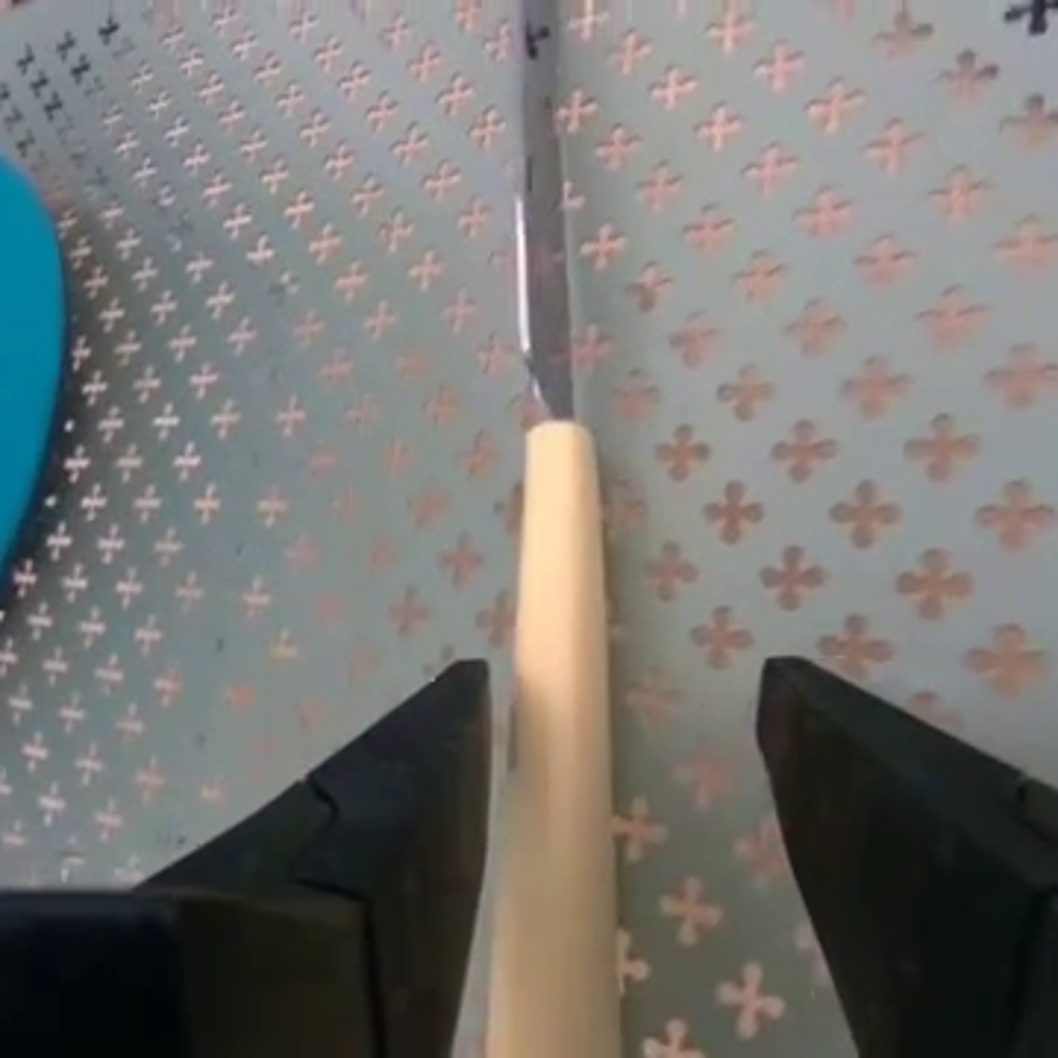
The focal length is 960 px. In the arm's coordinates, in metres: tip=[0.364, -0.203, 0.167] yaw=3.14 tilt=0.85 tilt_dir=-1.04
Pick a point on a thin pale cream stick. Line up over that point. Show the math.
Thin pale cream stick: at (559, 677)
Going straight down, the gripper lands at: (670, 712)
Offset right in the picture ≈ -0.009 m
Offset up in the picture ≈ 0.003 m
Picture right, in the arm's axes = (cos(yaw), sin(yaw)) = (cos(3.14), sin(3.14)) = (-1.000, 0.002)
Picture up, in the arm's axes = (-sin(yaw), cos(yaw)) = (-0.002, -1.000)
Move = offset right × picture right + offset up × picture up = -0.009 × (-1.000, 0.002) + 0.003 × (-0.002, -1.000) = (0.009, -0.003) m
Target = tip + move = (0.364, -0.203) + (0.009, -0.003) = (0.373, -0.206) m
Distance to move = √(0.009² + (-0.003)²) = 0.009 m
Lined up before moving (within 0.02 m)? 0.009 < 0.02, so yes
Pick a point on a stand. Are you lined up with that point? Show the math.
Stand: at (941, 442)
Going straight down, the gripper lands at: (670, 712)
Offset right in the picture ≈ 0.036 m
Offset up in the picture ≈ 0.028 m
Picture right, in the arm's axes = (cos(yaw), sin(yaw)) = (cos(3.14), sin(3.14)) = (-1.000, 0.002)
Picture up, in the arm's axes = (-sin(yaw), cos(yaw)) = (-0.002, -1.000)
Move = offset right × picture right + offset up × picture up = 0.036 × (-1.000, 0.002) + 0.028 × (-0.002, -1.000) = (-0.036, -0.028) m
Target = tip + move = (0.364, -0.203) + (-0.036, -0.028) = (0.328, -0.231) m
Distance to move = √((-0.036)² + (-0.028)²) = 0.046 m
Lined up (within 0.02 m)? 0.046 ≥ 0.02, so no
